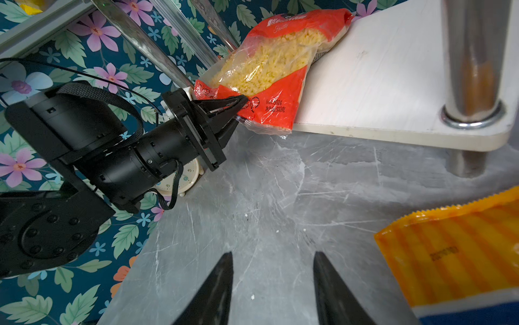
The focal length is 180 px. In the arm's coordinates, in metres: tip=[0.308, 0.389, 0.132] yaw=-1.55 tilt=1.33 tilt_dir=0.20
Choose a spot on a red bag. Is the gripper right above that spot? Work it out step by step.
Red bag: at (269, 73)
Going straight down, the gripper lands at: (346, 300)
Offset right in the picture: about 0.000 m
Offset up in the picture: about 0.236 m
Picture right, in the arm's axes = (cos(yaw), sin(yaw)) = (cos(-1.55), sin(-1.55)) = (0.021, -1.000)
Picture up, in the arm's axes = (-sin(yaw), cos(yaw)) = (1.000, 0.021)
Move = offset right * picture right + offset up * picture up = 0.000 * (0.021, -1.000) + 0.236 * (1.000, 0.021) = (0.236, 0.005) m
Goal = tip + move = (0.308, 0.389) + (0.236, 0.005) = (0.544, 0.394) m
Distance to move = sqrt(0.236^2 + 0.005^2) = 0.236 m
Lined up (within 0.02 m)? 0.236 >= 0.02, so no
